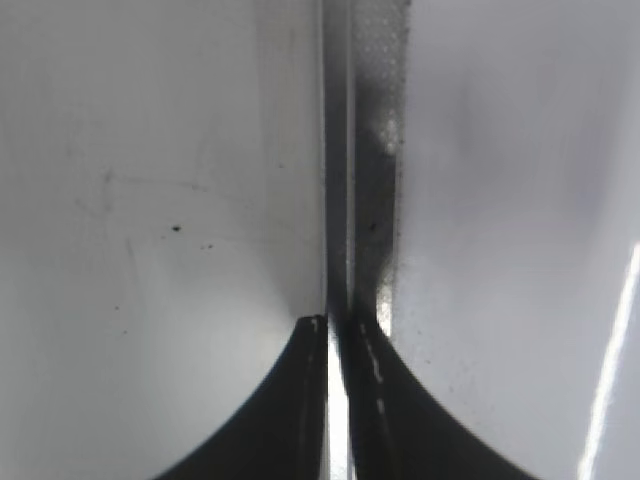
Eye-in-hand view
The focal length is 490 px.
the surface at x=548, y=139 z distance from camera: 11.2 centimetres
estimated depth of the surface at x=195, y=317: 12.5 centimetres
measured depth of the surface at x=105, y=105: 10.6 centimetres
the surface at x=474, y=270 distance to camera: 12.4 centimetres
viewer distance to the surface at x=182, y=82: 10.6 centimetres
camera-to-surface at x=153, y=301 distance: 12.3 centimetres
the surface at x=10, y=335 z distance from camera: 12.6 centimetres
